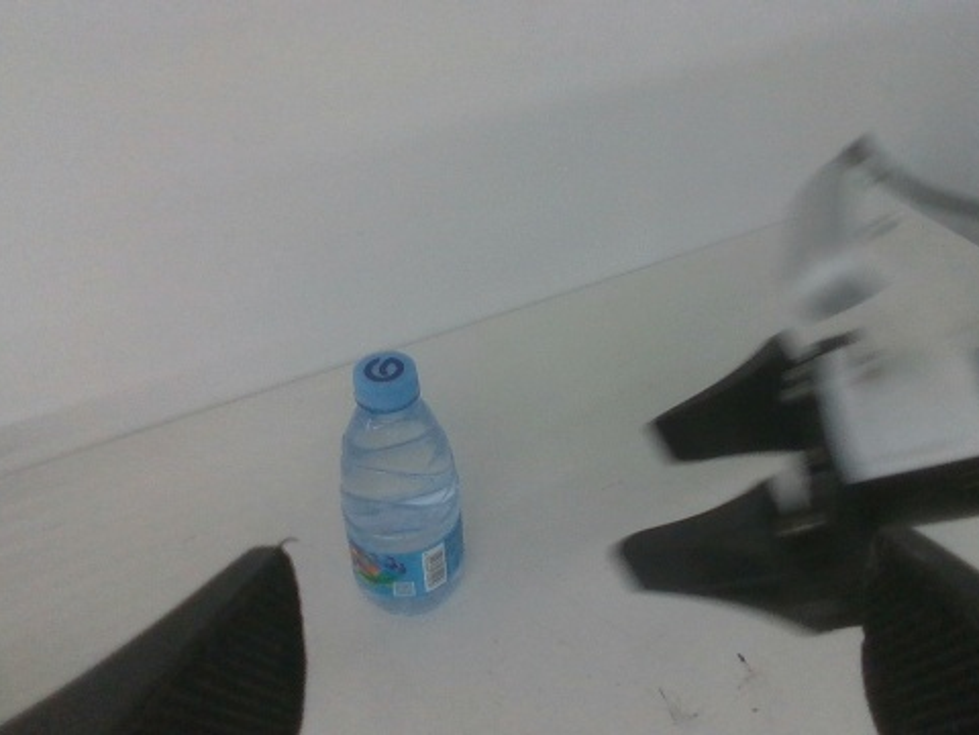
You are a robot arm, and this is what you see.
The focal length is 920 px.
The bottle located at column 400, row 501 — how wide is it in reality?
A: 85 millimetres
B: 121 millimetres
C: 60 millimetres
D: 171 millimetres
C
